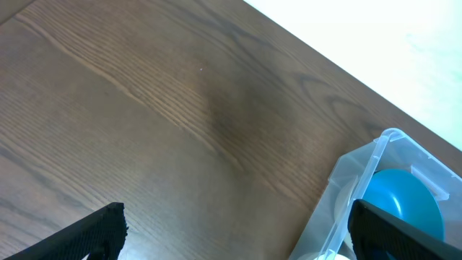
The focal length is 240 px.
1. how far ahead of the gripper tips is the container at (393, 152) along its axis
About 27.8cm
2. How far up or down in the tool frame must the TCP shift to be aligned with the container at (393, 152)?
14.1cm down
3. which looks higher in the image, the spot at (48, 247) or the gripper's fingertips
The gripper's fingertips
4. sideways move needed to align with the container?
28.3cm right
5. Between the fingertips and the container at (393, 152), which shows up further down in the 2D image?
The fingertips
